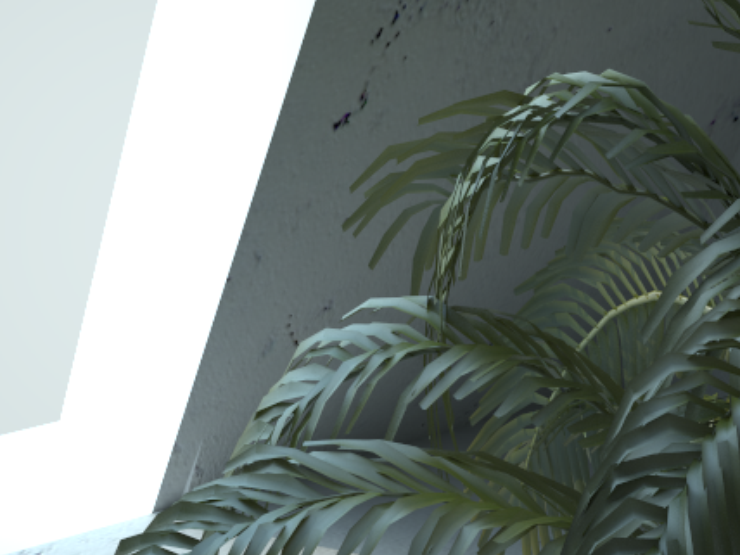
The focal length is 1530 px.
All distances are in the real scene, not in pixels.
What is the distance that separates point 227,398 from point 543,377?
4.39 feet

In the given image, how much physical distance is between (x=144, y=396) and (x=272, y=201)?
54 centimetres

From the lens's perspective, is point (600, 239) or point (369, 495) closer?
point (369, 495)

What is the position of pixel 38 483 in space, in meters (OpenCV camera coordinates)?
(-0.56, 0.35, 2.55)

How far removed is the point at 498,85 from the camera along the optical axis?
2.09 metres

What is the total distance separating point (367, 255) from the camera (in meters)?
2.24

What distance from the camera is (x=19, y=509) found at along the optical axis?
2.47 m

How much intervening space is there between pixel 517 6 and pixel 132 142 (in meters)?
0.63

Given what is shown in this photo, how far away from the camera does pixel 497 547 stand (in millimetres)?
933

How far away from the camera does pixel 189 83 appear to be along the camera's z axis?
209 cm

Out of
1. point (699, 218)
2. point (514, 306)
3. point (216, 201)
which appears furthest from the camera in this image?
point (514, 306)

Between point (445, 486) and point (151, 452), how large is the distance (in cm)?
151

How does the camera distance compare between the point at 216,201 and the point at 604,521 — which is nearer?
the point at 604,521

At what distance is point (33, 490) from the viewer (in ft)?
8.28

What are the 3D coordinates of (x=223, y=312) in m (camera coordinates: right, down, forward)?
(-0.21, 0.05, 2.16)

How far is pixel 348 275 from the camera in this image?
225 cm

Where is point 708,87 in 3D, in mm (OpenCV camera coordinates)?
(503, -287, 2373)

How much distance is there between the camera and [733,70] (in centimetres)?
237

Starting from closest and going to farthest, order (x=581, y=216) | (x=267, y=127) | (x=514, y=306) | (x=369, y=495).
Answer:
(x=369, y=495)
(x=581, y=216)
(x=267, y=127)
(x=514, y=306)

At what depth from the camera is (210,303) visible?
2.16 meters

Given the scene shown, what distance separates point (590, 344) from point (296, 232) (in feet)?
2.40

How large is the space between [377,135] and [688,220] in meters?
0.93

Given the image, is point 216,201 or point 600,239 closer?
point 600,239
